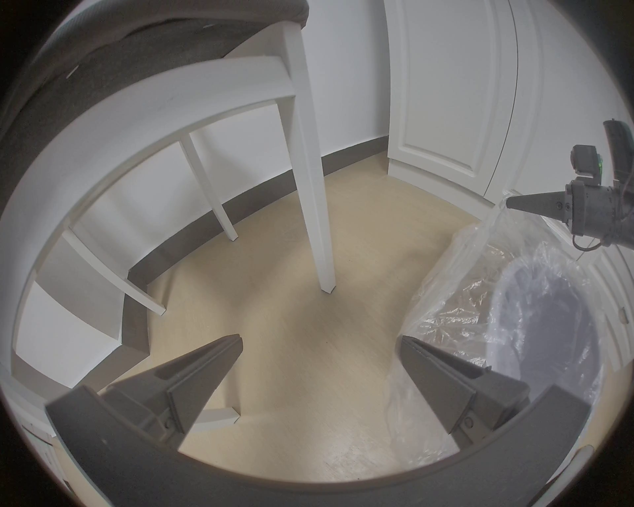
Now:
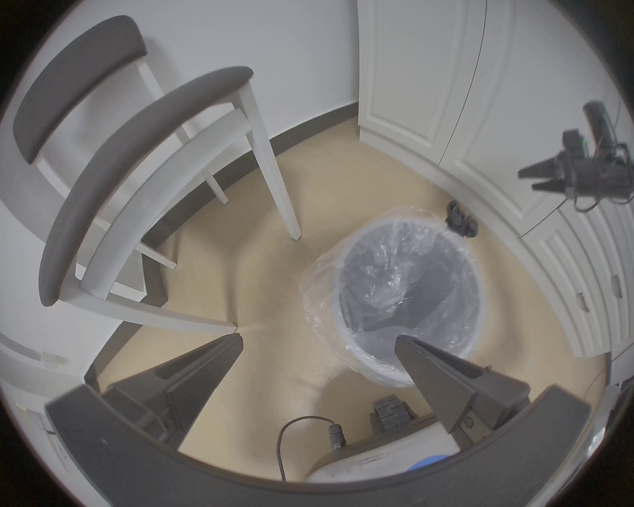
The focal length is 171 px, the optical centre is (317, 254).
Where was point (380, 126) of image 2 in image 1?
[415, 157]
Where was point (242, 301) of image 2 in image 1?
[248, 377]
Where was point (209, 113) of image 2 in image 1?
[224, 129]
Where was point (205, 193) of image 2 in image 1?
[211, 225]
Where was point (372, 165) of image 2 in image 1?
[408, 200]
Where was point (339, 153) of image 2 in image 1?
[369, 188]
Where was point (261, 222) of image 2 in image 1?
[278, 266]
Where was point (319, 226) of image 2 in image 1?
[358, 274]
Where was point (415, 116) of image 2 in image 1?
[456, 142]
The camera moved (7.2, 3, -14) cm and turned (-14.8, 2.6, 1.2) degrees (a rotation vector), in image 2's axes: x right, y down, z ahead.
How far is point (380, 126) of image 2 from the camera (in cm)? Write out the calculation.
Same point in image 1: (415, 157)
Lens distortion: too large to triangulate
Estimated depth: about 57.5 cm
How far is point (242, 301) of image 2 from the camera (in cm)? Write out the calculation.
Same point in image 1: (248, 377)
Lens distortion: too large to triangulate
Estimated depth: about 46.5 cm
